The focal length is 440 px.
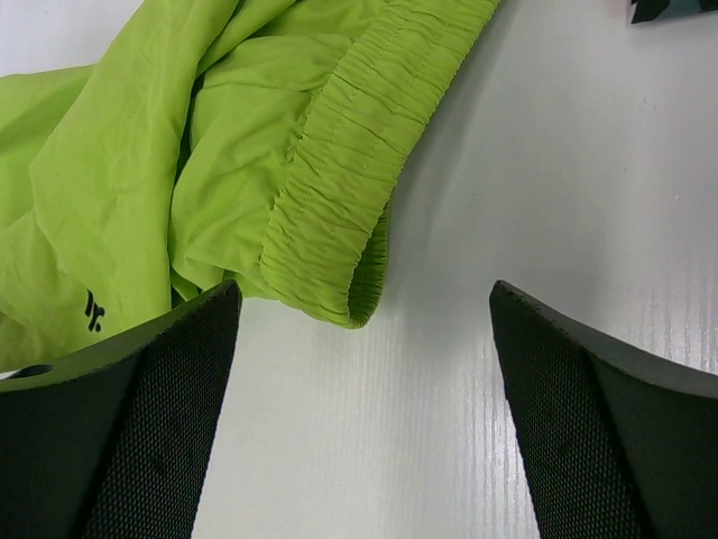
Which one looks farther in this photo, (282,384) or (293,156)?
(282,384)

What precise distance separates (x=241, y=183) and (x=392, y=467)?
0.580ft

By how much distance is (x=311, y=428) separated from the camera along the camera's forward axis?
0.923ft

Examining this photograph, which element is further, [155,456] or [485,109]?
[485,109]

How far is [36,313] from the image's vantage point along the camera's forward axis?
347 millimetres

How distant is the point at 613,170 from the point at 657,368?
5.88 inches

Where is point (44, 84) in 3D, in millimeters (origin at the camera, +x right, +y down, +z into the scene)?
(-196, -121, 286)

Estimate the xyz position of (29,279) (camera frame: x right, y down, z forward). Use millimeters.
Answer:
(-241, 4, 336)

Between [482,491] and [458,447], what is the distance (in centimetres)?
2.5

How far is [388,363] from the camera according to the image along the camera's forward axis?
0.255m

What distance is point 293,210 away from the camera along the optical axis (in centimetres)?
19.7

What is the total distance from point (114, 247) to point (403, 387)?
0.607 ft

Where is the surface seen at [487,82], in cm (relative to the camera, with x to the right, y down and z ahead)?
(7.0, -9.7, 22.4)

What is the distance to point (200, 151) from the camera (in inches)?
8.20

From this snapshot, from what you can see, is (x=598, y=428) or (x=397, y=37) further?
(x=397, y=37)

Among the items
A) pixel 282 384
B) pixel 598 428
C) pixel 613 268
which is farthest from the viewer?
pixel 282 384

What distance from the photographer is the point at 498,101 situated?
221 mm

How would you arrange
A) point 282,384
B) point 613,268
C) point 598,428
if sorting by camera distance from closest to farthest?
point 598,428 → point 613,268 → point 282,384

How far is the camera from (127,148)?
22.8 cm

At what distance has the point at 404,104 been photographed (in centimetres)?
19.3

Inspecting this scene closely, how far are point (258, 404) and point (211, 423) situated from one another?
193 millimetres

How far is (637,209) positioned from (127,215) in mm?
251

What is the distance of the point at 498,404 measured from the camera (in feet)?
0.736
